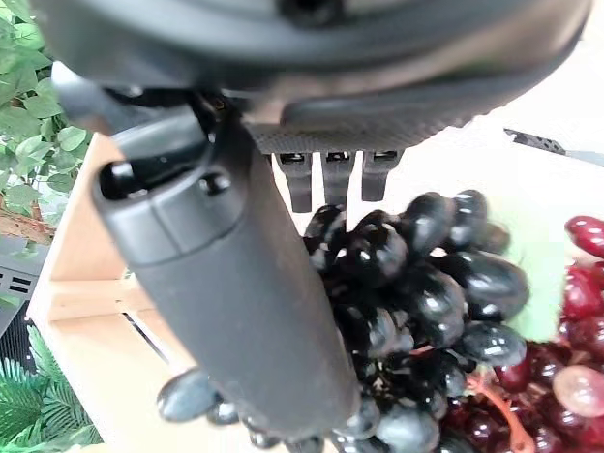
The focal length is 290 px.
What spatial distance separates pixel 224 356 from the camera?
0.069 metres

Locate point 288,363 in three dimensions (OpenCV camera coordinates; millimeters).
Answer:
(-4, 37, 77)

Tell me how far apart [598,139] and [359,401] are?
173mm

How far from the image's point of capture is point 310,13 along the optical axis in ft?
0.140

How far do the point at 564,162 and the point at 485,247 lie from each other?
0.090 m

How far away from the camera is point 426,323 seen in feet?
0.322

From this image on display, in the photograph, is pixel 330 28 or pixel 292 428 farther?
pixel 292 428

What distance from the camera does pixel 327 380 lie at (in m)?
0.086

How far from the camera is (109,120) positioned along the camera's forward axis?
5.3 centimetres

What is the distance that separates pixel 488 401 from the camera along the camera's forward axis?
146 millimetres

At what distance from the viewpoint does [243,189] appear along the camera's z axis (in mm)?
56

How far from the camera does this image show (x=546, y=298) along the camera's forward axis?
0.138 meters

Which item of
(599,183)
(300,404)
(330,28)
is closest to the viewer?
(330,28)

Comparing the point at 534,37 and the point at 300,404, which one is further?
the point at 300,404

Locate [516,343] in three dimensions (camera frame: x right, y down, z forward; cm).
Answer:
(7.8, 4.2, 10.4)

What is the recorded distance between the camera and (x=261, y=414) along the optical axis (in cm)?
8.5

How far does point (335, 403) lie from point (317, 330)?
1.18 inches

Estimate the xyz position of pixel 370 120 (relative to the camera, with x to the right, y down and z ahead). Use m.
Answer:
(0.014, -0.022, 0.062)

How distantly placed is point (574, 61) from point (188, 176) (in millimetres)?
212

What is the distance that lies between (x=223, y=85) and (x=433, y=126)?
0.147 ft

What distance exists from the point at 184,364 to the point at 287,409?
0.817ft

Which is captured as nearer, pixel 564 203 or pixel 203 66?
pixel 203 66

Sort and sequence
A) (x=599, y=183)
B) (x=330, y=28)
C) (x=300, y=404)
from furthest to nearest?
(x=599, y=183), (x=300, y=404), (x=330, y=28)
